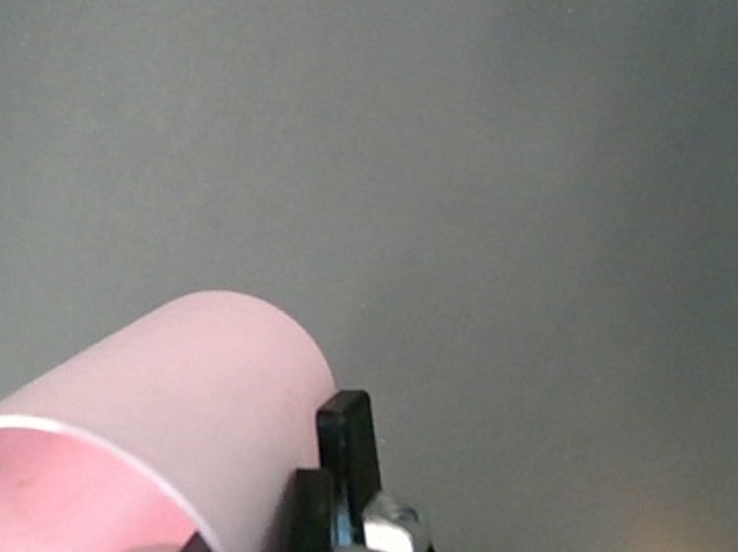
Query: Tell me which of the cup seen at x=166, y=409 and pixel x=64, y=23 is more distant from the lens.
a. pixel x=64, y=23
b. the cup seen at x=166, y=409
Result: a
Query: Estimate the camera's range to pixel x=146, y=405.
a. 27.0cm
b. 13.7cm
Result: b
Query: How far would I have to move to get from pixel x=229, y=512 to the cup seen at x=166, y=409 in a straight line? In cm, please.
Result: 2.1cm
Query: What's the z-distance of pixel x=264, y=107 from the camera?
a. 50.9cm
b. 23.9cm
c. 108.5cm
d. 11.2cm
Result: a
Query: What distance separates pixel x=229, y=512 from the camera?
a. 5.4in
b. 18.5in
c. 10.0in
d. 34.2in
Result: a
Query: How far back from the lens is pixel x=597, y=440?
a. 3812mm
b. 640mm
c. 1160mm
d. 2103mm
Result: b
